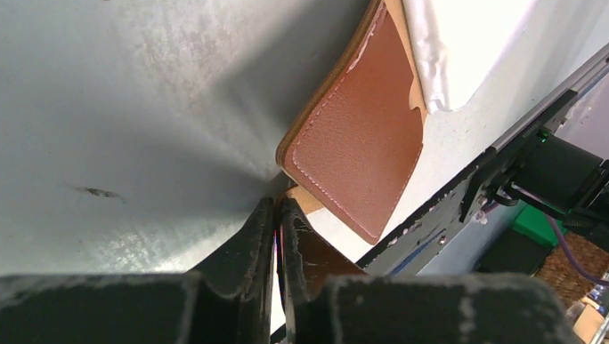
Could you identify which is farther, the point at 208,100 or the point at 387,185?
the point at 387,185

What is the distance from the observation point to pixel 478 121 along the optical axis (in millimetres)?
284

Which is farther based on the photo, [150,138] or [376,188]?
[376,188]

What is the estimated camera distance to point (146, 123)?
0.306 ft

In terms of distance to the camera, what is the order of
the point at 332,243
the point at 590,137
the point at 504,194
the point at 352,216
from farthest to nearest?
the point at 590,137 → the point at 504,194 → the point at 332,243 → the point at 352,216

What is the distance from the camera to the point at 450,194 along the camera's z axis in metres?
0.33

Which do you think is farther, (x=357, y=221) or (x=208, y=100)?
(x=357, y=221)

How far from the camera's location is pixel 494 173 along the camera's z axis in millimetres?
367

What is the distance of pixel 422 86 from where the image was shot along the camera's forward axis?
0.511ft

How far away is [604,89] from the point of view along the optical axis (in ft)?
1.98

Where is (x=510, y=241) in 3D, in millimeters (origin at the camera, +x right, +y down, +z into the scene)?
(393, 132, 757)

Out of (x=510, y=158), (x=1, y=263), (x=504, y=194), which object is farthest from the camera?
(x=504, y=194)

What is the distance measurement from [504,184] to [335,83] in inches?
13.61

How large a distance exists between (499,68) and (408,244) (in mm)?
156

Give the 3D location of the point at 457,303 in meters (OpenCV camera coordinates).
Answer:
(0.013, 0.011, 0.033)

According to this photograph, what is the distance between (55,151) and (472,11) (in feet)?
0.46

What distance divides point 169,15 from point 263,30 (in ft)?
0.09

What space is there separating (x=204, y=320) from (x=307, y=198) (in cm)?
12.0

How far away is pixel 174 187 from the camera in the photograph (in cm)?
11.2

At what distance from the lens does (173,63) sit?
89 mm

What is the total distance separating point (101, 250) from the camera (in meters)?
0.11

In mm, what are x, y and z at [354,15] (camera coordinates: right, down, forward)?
(16, -52, 125)

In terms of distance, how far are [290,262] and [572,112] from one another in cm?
56.3
